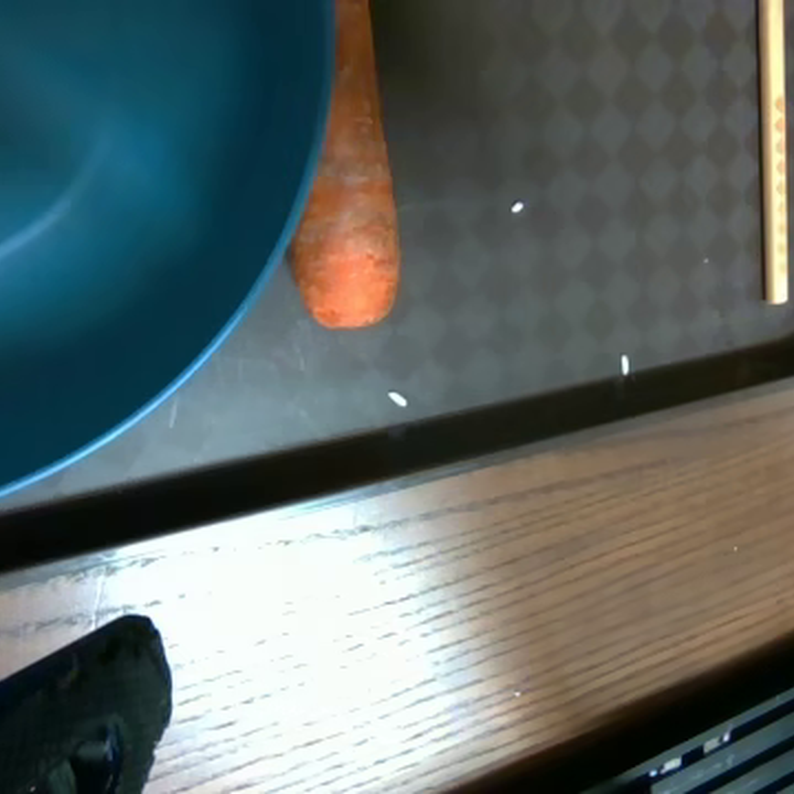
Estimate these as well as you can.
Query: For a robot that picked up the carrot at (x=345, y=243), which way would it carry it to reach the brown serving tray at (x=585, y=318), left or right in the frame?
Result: right
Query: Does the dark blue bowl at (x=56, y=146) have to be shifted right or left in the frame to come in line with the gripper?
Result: right
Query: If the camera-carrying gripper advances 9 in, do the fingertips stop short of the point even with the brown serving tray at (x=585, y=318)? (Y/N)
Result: N
